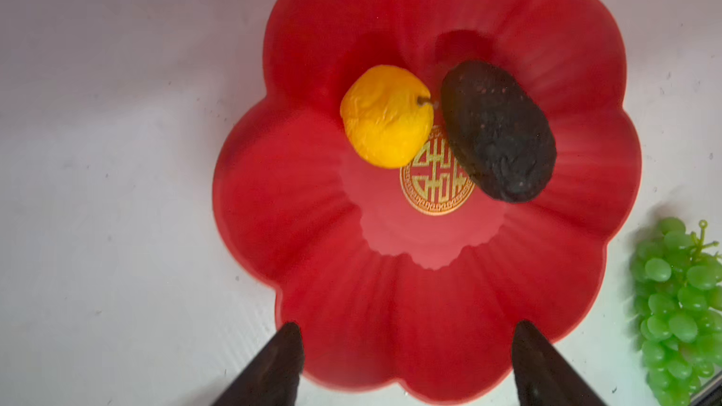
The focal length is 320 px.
1. Moving forward 300 mm along where it's aimed, does the hand stay short of the fruit bowl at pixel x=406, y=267? Answer yes or no.
No.
2. I need to line up with the fruit bowl. How far sideways? Give it in mm. Just the number. Count left as positive.
-2
